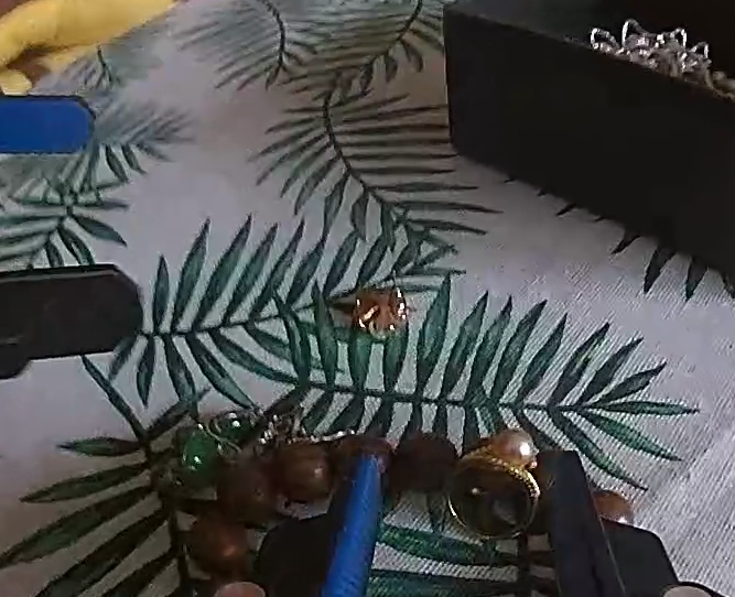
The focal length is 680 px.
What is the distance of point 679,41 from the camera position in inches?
8.91

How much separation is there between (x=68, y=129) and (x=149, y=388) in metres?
0.09

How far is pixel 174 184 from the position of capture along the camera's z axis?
0.807ft

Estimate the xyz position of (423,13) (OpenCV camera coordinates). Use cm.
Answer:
(2.6, -14.5, 32.5)

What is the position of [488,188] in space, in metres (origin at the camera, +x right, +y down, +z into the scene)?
(0.039, -0.036, 0.219)

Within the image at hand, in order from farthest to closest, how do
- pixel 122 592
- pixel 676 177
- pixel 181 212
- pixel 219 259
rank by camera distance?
pixel 181 212
pixel 219 259
pixel 676 177
pixel 122 592

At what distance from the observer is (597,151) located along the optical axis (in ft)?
0.61

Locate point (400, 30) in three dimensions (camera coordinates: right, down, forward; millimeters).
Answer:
(13, -131, 313)

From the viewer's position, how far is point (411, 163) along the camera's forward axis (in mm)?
234

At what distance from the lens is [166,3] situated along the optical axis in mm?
624

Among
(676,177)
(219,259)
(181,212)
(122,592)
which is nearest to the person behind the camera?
(122,592)

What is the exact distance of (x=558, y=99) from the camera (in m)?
0.18

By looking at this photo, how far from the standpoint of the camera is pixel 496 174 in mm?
224

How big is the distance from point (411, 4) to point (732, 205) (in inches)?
9.08

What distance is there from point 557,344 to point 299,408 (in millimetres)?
68

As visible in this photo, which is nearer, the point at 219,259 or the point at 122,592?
the point at 122,592

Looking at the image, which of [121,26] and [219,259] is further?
[121,26]

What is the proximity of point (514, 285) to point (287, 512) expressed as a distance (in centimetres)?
8.9

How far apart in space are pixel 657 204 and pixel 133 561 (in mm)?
169

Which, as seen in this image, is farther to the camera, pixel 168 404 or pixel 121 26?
pixel 121 26

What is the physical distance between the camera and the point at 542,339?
0.17 m

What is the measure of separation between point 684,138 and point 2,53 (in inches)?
22.17

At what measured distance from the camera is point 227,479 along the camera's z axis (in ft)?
0.49
